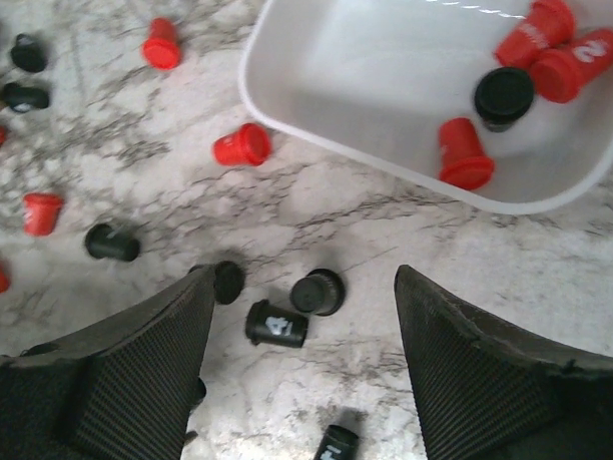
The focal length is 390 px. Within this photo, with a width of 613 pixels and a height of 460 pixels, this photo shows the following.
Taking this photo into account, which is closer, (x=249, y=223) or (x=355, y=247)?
(x=355, y=247)

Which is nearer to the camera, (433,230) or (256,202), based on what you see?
(433,230)

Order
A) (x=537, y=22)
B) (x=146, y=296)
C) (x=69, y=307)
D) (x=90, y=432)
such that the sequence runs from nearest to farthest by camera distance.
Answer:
1. (x=90, y=432)
2. (x=537, y=22)
3. (x=146, y=296)
4. (x=69, y=307)

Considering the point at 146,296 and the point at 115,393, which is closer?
the point at 115,393

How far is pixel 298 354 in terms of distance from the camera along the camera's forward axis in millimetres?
313

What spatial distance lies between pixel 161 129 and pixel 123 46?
0.408 ft

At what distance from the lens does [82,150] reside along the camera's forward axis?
1.444 feet

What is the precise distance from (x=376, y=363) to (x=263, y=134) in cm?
20.6

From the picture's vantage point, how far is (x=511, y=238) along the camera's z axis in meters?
0.267

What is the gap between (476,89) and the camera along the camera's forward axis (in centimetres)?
24.6

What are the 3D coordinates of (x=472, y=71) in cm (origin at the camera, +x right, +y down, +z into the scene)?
(12.3, -11.7, 28.8)

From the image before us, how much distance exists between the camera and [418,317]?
11.5 cm

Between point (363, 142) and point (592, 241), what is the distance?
172 mm

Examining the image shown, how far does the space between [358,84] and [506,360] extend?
0.293 metres

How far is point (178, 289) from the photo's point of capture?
0.379 ft

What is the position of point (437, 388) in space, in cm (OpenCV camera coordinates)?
(3.3, 4.0, 9.8)

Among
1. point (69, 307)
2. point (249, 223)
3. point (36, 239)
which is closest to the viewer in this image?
point (249, 223)

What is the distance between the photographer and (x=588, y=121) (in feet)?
0.819

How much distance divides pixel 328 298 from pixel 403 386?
85 millimetres

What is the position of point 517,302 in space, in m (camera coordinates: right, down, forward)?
(0.142, 0.048, 0.261)

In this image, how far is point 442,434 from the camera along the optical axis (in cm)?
9.5

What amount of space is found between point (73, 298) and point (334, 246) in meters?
0.292

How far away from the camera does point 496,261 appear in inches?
10.59
